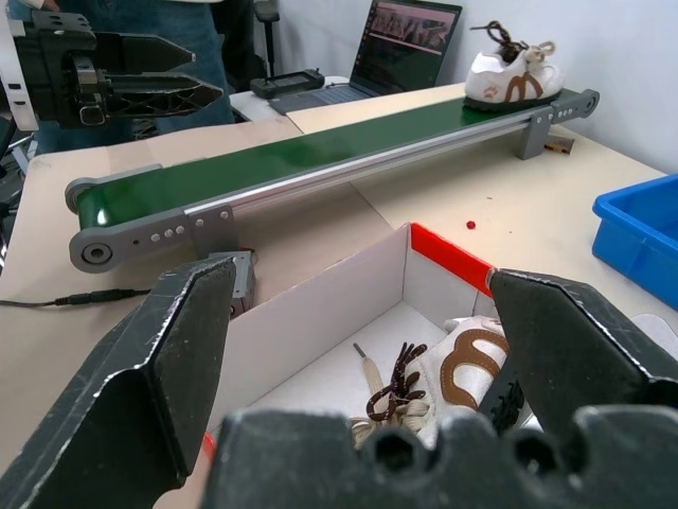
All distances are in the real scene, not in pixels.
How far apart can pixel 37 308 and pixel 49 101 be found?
0.198 metres

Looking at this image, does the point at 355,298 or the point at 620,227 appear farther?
the point at 620,227

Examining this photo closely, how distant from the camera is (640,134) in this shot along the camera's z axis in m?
0.578

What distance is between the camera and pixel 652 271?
14.47 inches

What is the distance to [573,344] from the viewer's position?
0.237 ft

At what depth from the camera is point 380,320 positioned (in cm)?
35.0

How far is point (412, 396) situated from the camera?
25.5cm

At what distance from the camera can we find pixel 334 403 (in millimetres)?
294

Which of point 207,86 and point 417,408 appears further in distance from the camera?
point 207,86

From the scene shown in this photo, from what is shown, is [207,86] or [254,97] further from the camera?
[254,97]

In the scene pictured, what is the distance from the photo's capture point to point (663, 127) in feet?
1.812

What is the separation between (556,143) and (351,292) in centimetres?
47.6

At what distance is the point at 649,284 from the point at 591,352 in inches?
15.38

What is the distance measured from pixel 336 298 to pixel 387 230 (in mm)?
175

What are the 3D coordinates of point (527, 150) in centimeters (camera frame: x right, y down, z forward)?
(26.7, -14.6, 57.7)

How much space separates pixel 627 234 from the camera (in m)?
0.374

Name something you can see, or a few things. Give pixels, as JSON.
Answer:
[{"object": "person", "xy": [180, 21]}]

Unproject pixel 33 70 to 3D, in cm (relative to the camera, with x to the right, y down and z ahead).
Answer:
(-18.2, -11.2, 25.0)
